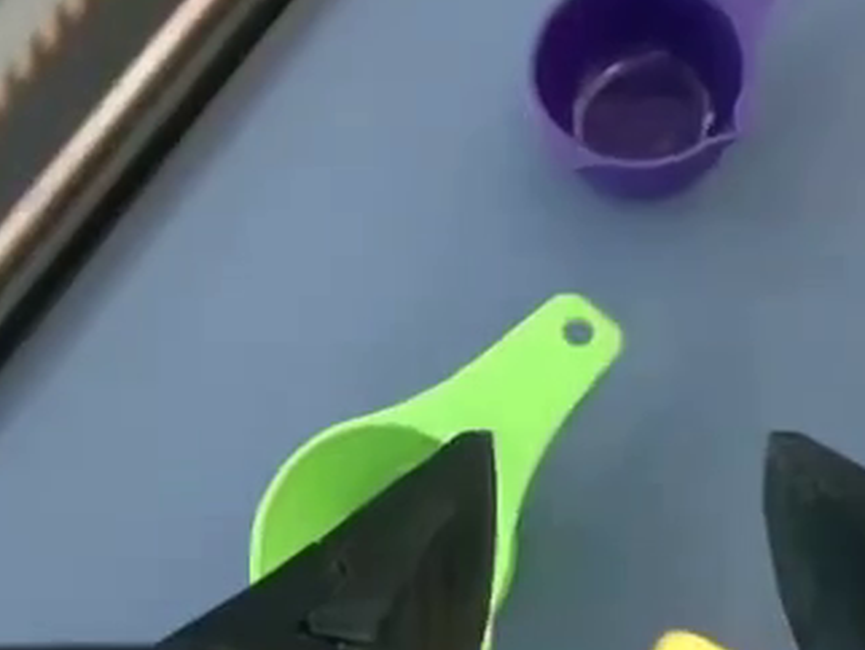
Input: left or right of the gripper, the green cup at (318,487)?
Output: Going by the photo, left.
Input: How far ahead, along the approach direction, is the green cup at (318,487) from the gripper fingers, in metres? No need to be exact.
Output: About 0.16 metres along the axis.
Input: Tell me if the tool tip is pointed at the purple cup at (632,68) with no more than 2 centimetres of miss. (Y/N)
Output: N.
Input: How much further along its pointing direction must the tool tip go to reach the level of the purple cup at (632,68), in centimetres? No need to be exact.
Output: 25 centimetres from the fingertips.
